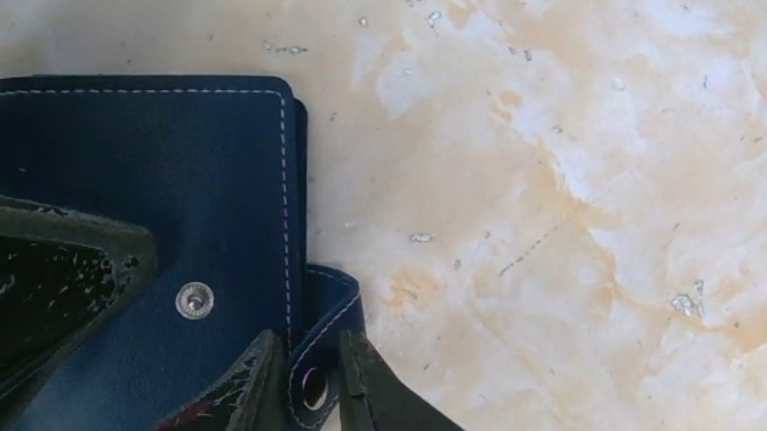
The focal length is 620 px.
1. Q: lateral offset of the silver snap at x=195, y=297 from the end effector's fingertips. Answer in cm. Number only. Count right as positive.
-2.7
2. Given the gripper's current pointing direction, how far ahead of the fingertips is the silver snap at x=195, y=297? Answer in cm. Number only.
0.6
